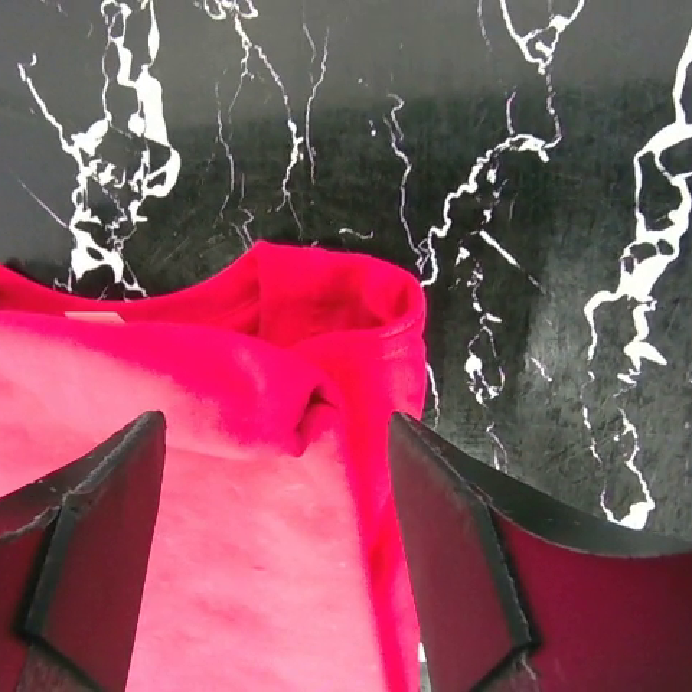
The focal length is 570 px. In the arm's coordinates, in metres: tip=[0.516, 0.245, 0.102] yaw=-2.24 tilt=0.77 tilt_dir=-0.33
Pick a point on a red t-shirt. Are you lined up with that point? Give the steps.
Red t-shirt: at (277, 366)
Where the gripper would land if lowered vertically: (309, 396)
Error right in the image: about -0.010 m
Error up in the image: about 0.010 m
Image right, in the arm's axes = (cos(yaw), sin(yaw)) = (cos(-2.24), sin(-2.24)) = (-0.620, -0.784)
Image up, in the arm's axes = (-sin(yaw), cos(yaw)) = (0.784, -0.620)
Move = error right * image right + error up * image up = -0.010 * (-0.620, -0.784) + 0.010 * (0.784, -0.620) = (0.014, 0.002) m
Target = tip + move = (0.516, 0.245) + (0.014, 0.002) = (0.530, 0.247) m
Distance to move = sqrt(0.014^2 + 0.002^2) = 0.014 m
Lined up (within 0.02 m)? 0.014 < 0.02, so yes
